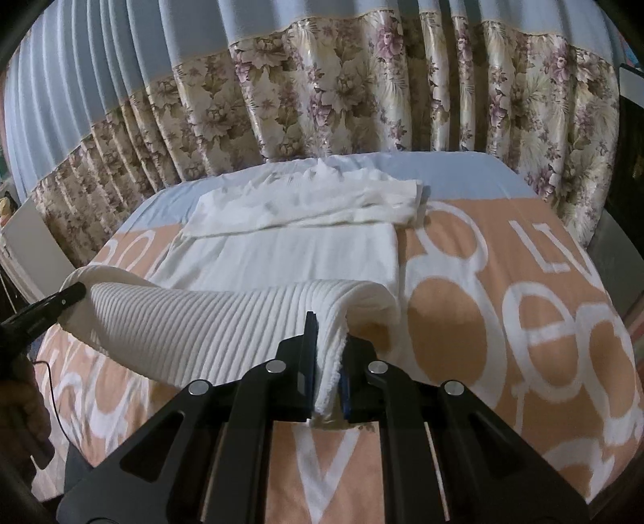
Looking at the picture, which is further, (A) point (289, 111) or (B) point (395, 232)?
(A) point (289, 111)

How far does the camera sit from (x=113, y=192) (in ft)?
3.119

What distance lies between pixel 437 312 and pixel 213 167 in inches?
32.54

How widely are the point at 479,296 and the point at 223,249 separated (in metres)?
0.345

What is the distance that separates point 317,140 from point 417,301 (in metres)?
0.644

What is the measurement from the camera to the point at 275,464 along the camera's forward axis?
0.140 m

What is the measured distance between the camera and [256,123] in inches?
27.38

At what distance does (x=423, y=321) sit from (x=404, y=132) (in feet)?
1.947

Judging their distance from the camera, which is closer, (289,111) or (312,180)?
(312,180)

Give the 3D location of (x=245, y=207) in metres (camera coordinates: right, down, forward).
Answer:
(-0.138, -0.090, 0.429)

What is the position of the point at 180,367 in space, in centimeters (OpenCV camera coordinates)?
(-7.5, 5.8, 10.6)

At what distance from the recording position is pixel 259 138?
0.732 metres

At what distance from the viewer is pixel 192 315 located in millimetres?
126

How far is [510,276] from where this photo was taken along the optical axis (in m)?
0.228

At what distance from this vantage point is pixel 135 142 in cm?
70.2

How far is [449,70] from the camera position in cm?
47.0

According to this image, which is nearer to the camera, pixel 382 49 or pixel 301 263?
pixel 301 263

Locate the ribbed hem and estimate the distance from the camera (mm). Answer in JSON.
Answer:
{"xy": [209, 323], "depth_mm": 122}
